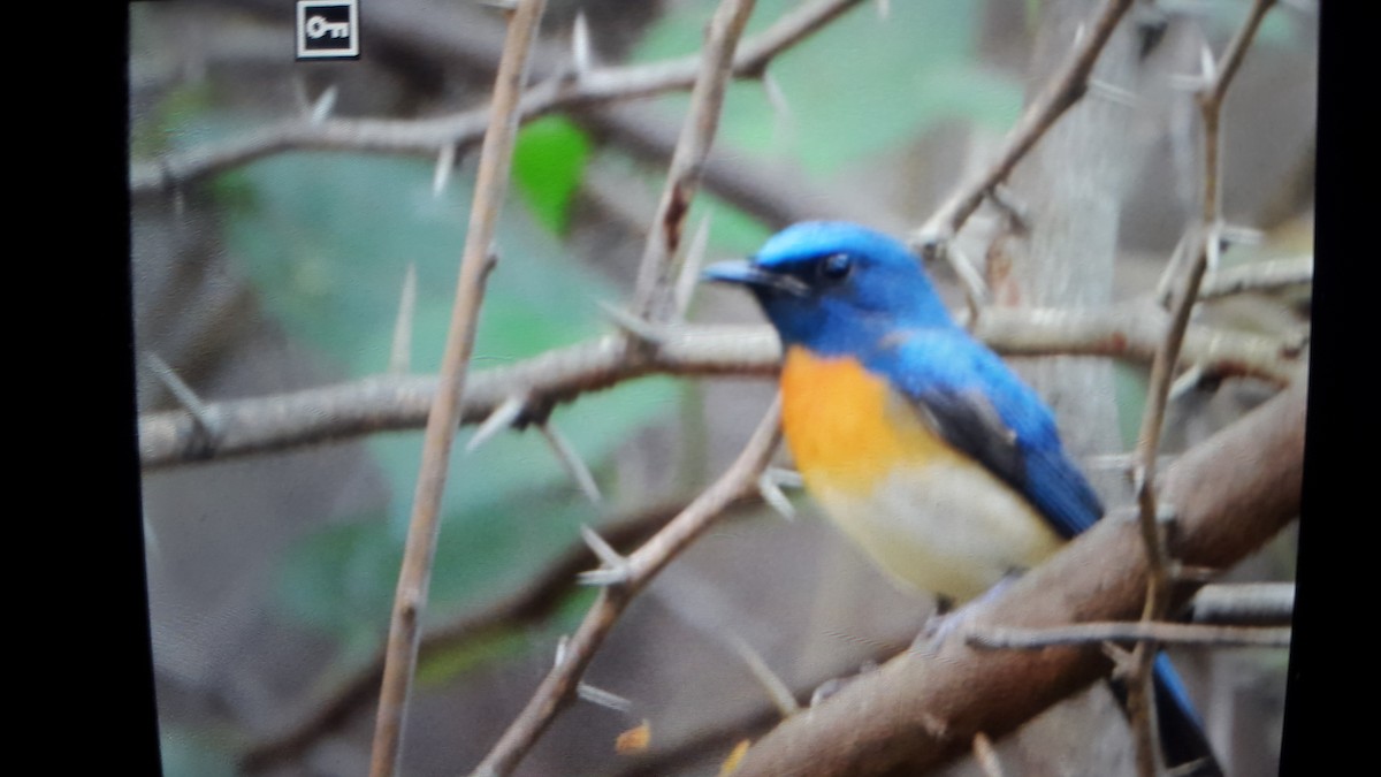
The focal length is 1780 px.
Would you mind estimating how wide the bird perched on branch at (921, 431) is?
Approx. 42 mm.
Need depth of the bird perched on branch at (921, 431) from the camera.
Approx. 324 mm.
